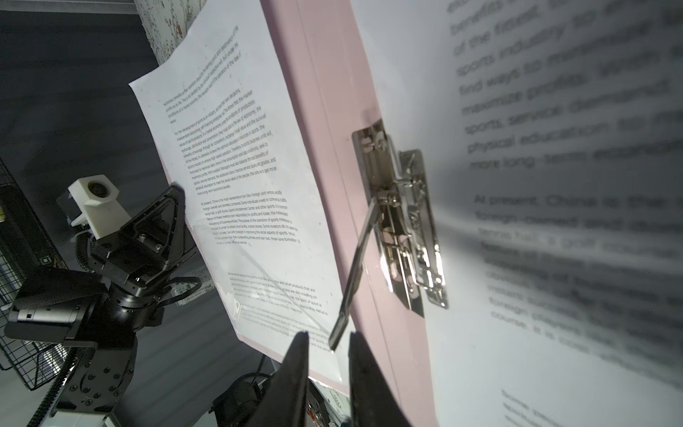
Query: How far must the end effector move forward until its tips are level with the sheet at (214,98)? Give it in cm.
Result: 13.5
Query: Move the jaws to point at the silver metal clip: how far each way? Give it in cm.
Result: 3.4 right / 3.4 up
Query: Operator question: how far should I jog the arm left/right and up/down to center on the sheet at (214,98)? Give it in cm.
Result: 8.4 left / 7.5 up
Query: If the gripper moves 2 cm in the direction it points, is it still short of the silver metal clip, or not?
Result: yes
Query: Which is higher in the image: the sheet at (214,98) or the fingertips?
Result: the sheet at (214,98)
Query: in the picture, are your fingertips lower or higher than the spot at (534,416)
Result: higher
